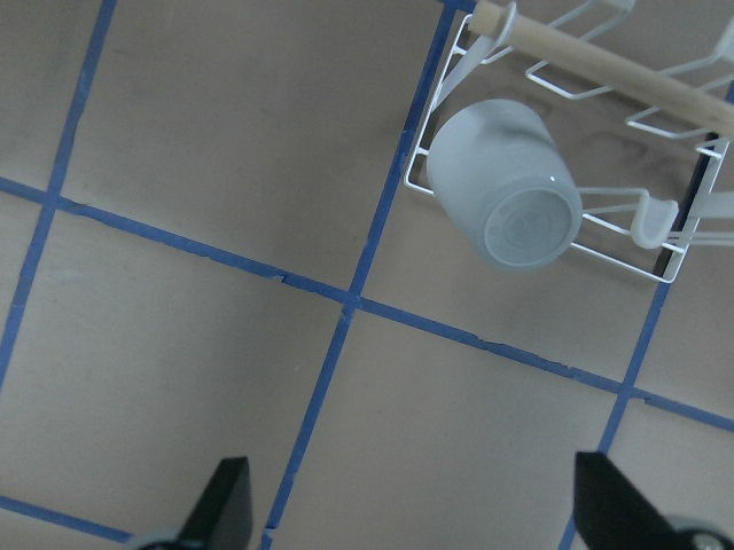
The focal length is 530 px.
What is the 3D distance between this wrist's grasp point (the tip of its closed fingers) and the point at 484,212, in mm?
140

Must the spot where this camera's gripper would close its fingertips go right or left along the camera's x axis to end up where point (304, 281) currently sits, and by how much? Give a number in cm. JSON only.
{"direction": "left", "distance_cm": 6.2}

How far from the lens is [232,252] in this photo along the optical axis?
16.16 inches

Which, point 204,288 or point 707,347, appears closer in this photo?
point 204,288

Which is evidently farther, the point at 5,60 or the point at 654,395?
the point at 654,395

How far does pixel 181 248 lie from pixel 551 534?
1.257ft

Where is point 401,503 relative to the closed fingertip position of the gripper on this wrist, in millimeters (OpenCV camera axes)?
(15, 130, 277)

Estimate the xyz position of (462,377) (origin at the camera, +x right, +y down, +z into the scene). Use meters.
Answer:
(0.075, 0.083, 0.431)

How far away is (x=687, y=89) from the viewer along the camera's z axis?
24.2 cm

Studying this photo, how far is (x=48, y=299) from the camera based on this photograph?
405 mm

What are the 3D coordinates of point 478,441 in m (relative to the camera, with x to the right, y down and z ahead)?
(0.090, 0.137, 0.437)

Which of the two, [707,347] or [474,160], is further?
[707,347]

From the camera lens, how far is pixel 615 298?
433mm

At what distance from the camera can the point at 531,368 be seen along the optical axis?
17.08 inches

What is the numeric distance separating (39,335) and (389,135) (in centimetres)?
30.9

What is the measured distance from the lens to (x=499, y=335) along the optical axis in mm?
430

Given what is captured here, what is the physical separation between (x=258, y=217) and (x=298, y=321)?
8.7 cm

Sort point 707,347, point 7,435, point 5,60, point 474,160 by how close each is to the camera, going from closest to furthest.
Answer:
point 474,160
point 5,60
point 7,435
point 707,347

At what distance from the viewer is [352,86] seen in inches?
15.91

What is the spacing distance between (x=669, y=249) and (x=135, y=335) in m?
0.429

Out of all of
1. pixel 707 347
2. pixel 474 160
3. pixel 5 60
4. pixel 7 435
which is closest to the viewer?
pixel 474 160

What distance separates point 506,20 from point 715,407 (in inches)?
15.17

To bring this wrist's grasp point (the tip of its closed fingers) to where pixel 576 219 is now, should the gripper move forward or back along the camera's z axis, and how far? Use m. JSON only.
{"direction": "forward", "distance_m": 0.103}

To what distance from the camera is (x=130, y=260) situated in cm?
40.6

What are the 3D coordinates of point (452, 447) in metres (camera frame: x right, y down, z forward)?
(0.068, 0.141, 0.436)

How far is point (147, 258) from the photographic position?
0.407m

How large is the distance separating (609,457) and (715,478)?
0.097 meters
